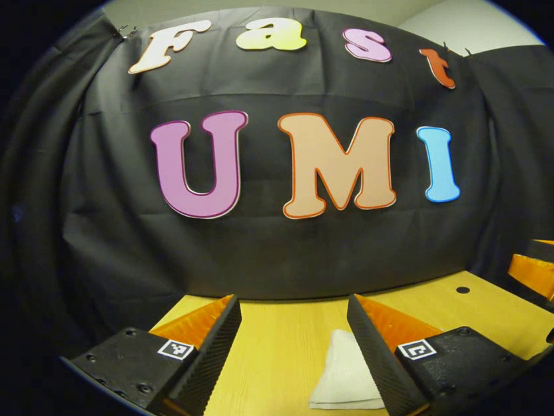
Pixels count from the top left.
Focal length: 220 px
The distance of point x=453, y=184 from the wooden bench at x=284, y=361 is about 28.6 inches.
The camera sees the wooden bench at x=284, y=361 at a depth of 12.9 inches.
The distance between the lens and point x=127, y=197 is 20.8 inches.
The distance between the camera and point x=453, y=184 comes out to 19.8 inches.
Point x=214, y=307 lies at roughly 4.8 inches from the camera.
The camera is separated from point x=353, y=284 by 21.8 inches.
